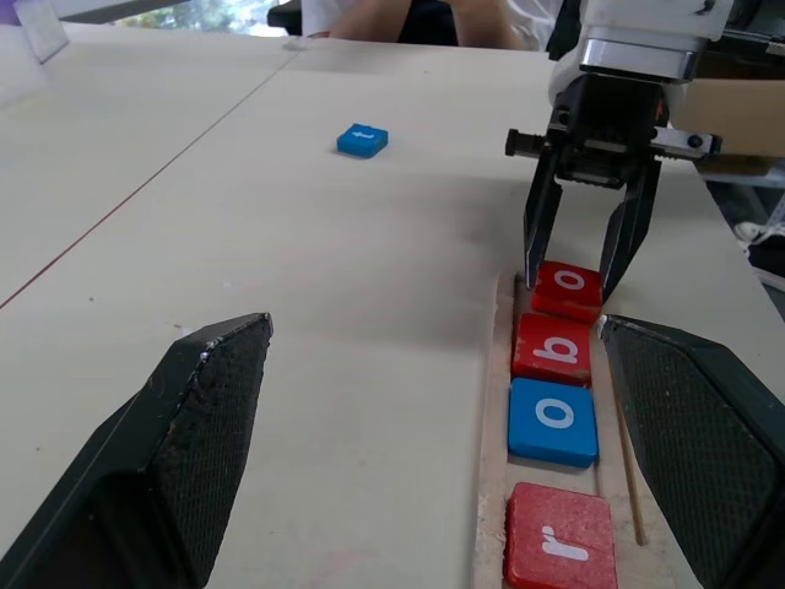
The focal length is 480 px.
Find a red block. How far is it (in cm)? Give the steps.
Location: (559, 530)
Opposite edges: (507, 536), (612, 536)
Size in pixels = 612 − 507 = 105 px
Real size ≈ 3.3 cm
Distance from the camera = focal length × real size ÷ size in pixels = 480 × 3.3 ÷ 105 = 15.1 cm
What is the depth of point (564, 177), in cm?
24.5
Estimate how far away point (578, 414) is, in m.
0.183
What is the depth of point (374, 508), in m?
0.165
